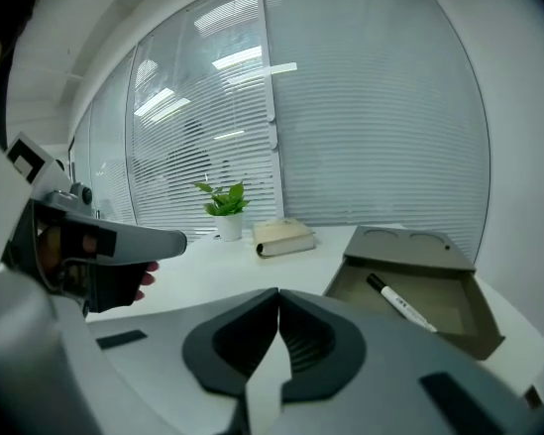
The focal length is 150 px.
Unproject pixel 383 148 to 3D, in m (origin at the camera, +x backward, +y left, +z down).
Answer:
(-0.438, -0.411, -0.262)

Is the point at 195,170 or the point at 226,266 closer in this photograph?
the point at 226,266

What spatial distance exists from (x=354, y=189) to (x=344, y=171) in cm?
7.8

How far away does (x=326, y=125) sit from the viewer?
1.575ft

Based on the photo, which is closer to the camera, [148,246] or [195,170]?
[148,246]

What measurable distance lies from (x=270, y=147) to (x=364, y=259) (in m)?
0.49

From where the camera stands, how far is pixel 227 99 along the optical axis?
54.3cm

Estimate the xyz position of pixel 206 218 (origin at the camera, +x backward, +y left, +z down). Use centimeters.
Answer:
(-71.5, 32.3, 0.5)

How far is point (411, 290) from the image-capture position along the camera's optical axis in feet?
0.55

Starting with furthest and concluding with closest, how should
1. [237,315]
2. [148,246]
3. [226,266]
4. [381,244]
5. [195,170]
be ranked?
[195,170]
[226,266]
[381,244]
[148,246]
[237,315]

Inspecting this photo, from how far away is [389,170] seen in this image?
45.1cm

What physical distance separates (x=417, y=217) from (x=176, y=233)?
0.76m

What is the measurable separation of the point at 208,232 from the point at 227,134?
0.47 metres

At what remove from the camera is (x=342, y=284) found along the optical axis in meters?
0.23

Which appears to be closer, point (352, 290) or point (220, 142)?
point (352, 290)

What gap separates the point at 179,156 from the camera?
676 millimetres

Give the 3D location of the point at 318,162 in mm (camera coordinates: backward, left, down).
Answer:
(-523, -172, -209)

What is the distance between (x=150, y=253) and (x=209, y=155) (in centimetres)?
62.5

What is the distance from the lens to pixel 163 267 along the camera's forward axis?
0.37 metres

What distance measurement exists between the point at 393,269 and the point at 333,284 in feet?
0.40

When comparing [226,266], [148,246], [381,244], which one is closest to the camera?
[148,246]

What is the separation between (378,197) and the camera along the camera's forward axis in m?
0.49

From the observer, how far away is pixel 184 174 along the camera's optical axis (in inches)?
27.26
